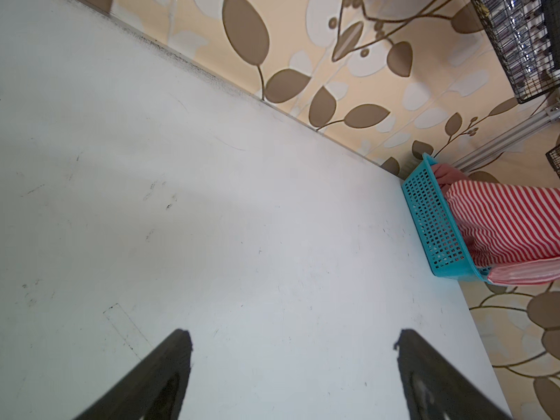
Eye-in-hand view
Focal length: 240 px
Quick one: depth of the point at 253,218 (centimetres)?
Approximately 35.1 centimetres.

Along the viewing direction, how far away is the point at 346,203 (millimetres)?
Approximately 505 millimetres.

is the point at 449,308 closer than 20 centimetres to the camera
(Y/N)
N.

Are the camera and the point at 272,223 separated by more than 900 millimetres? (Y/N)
N.

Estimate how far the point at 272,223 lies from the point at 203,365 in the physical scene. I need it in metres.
Approximately 0.189 metres.

